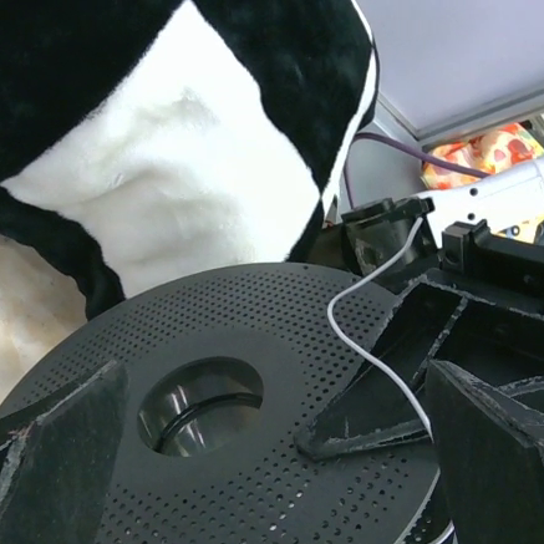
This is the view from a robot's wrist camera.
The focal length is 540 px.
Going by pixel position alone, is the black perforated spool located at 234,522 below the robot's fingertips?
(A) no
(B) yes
(B) yes
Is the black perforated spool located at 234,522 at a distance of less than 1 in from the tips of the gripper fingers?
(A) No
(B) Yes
(A) No
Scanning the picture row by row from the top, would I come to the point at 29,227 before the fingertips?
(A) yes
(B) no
(A) yes
